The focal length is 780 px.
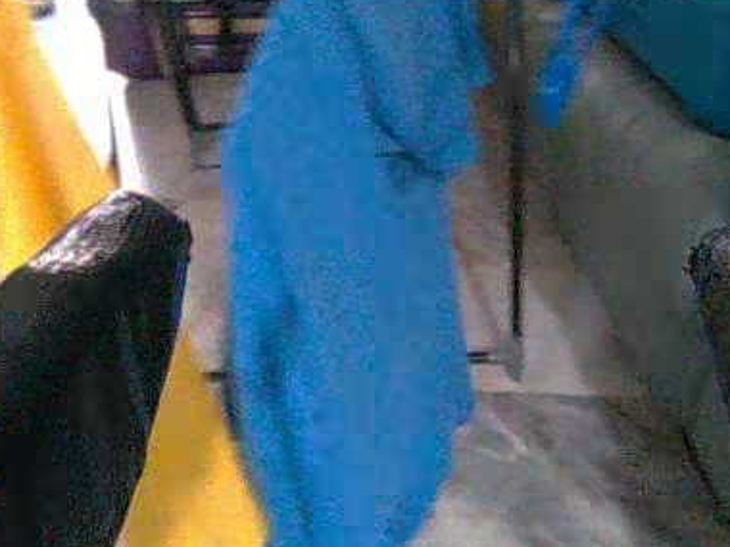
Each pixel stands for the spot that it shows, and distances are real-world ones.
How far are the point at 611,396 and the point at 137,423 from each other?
3.642 ft

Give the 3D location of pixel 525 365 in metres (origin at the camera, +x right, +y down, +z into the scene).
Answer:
(0.239, 0.135, 1.170)

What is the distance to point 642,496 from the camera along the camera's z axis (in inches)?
39.18

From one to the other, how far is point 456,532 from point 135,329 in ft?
3.147

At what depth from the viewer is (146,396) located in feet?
0.277

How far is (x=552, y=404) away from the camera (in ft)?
3.657

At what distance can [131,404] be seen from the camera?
80mm

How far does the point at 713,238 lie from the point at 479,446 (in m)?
1.001

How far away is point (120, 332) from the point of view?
0.077m

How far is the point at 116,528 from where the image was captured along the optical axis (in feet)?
0.271

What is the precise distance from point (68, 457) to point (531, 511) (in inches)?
38.97

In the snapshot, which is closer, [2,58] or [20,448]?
[20,448]

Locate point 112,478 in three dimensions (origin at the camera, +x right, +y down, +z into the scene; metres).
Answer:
(-0.025, 0.020, 0.078)

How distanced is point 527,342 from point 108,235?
3.815ft

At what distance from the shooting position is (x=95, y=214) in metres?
0.088

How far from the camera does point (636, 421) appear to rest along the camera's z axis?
1.082 metres

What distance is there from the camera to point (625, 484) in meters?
1.011

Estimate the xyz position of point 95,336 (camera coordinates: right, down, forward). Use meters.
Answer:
(-0.025, 0.006, 0.072)
